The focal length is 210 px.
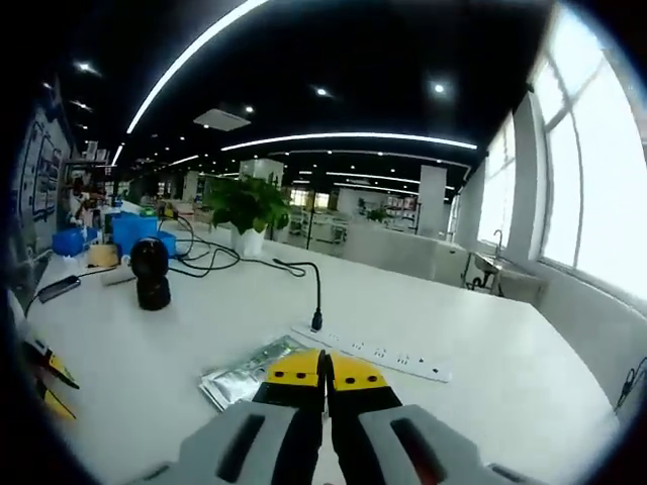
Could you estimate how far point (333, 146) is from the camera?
188.40 inches

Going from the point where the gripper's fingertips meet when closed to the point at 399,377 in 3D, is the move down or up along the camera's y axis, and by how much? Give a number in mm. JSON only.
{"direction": "down", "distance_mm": 138}

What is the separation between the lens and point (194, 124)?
3.523m

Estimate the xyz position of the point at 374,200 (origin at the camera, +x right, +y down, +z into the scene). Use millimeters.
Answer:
(929, -1126, 4844)

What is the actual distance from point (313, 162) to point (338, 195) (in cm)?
109.9

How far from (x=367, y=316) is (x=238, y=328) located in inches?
10.89

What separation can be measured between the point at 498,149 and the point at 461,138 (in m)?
0.862

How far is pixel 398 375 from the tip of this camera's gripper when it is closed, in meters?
0.219

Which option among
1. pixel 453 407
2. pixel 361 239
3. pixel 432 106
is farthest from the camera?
pixel 432 106

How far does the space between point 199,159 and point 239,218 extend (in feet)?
21.215

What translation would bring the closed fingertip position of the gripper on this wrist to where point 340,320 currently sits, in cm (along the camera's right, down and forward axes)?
(0.0, 9.5, 30.4)

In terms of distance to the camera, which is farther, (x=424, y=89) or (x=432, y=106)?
(x=432, y=106)

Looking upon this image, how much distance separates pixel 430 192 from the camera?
184.58 inches

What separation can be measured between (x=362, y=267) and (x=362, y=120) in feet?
11.528

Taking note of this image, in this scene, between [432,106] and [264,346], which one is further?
[432,106]

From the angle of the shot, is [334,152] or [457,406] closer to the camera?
[457,406]

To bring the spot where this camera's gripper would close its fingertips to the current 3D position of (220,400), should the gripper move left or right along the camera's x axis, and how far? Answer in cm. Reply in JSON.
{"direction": "left", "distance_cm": 14.2}

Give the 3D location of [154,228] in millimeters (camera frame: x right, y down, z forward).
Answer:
(-562, -63, 489)

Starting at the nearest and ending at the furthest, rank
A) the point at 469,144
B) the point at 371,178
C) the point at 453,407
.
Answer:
the point at 453,407
the point at 469,144
the point at 371,178

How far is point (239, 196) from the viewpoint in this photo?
0.699 metres

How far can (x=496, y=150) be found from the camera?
98.03 inches

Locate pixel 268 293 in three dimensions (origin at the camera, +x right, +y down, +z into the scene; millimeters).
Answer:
(-163, 110, 502)

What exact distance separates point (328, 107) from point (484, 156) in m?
3.296

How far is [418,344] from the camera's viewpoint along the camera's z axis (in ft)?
1.186

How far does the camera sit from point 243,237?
78.7cm

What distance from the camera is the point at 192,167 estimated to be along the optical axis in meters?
5.294

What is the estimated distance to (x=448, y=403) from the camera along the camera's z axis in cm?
20.6
